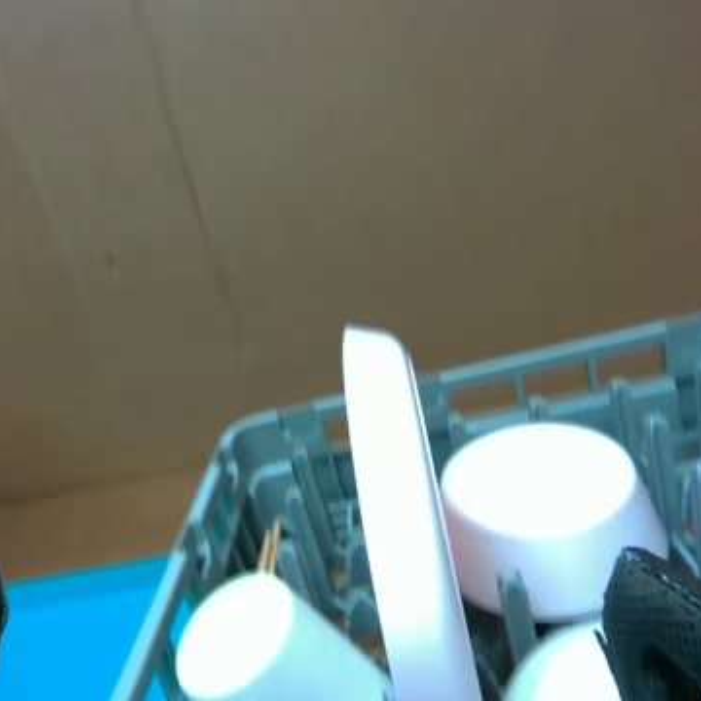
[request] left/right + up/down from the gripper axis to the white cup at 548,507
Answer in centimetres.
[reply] right: 11.5; down: 12.1
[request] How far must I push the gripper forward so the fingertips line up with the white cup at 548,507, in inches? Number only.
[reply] 6.6
